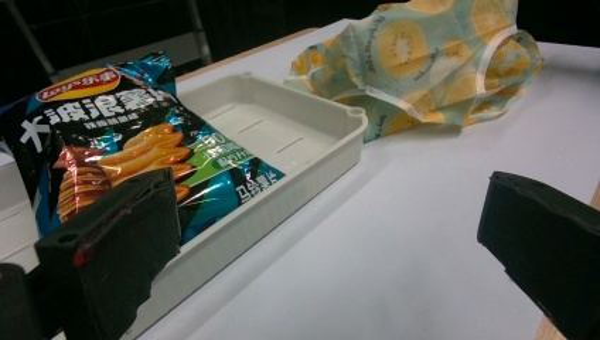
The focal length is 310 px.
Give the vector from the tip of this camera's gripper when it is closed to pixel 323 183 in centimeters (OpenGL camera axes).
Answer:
(0.9, -0.3, -14.0)

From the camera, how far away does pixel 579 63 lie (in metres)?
0.411

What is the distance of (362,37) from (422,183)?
5.57 inches

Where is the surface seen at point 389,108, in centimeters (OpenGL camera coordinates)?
(8.6, 6.0, -29.6)

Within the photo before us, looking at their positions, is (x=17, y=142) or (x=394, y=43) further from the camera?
(x=394, y=43)

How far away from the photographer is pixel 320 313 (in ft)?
0.582

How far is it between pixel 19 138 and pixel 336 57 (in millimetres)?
265

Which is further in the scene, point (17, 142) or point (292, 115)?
point (292, 115)

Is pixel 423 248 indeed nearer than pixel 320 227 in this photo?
Yes

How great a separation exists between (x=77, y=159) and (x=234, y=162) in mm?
95

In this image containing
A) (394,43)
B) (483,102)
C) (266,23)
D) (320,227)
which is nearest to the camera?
(320,227)

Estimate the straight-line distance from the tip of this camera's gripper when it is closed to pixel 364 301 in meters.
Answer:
0.101

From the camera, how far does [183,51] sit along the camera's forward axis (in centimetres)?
177.0

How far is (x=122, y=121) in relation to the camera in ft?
0.716

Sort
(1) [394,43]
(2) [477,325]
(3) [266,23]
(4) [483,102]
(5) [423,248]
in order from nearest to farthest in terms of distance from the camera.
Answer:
(2) [477,325], (5) [423,248], (1) [394,43], (4) [483,102], (3) [266,23]

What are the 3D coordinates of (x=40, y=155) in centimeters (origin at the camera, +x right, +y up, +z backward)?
(-16.9, 1.0, -19.8)

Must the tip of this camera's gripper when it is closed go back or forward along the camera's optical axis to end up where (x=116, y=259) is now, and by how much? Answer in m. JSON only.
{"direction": "back", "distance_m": 0.049}

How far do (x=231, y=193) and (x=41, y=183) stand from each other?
117 mm

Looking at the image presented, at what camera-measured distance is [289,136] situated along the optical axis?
1.064ft

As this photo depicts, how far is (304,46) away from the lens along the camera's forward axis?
0.578 metres

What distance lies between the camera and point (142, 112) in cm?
22.9

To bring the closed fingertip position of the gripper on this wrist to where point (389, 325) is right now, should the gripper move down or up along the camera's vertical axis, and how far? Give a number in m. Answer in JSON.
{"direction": "down", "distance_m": 0.078}

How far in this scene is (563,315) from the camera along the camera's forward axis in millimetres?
66

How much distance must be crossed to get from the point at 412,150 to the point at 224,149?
177 millimetres

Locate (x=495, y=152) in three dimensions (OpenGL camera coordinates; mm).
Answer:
(179, 16, -279)

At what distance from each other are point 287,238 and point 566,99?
35.0 centimetres

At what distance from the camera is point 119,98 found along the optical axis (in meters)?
0.234
